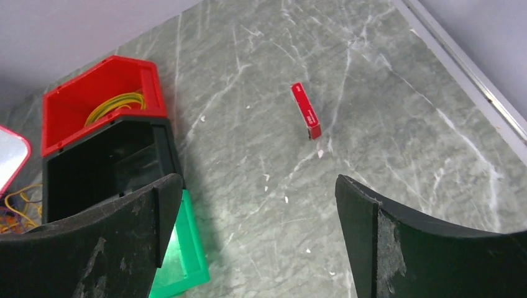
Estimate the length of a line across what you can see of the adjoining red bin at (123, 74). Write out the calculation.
True size ≈ 18.5 cm
Edges: (43, 117), (158, 80)
Size in the image = √((158 − 43)² + (117 − 80)²) = 121 px
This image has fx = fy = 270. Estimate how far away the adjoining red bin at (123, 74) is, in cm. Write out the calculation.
Depth = focal length × true size / size in the image = 270 × 18.5 / 121 = 41.3 cm
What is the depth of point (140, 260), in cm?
10.1
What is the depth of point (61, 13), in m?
0.47
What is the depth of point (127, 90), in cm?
47.8
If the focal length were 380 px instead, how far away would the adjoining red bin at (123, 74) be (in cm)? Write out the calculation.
Depth = focal length × true size / size in the image = 380 × 18.5 / 121 = 58.1 cm
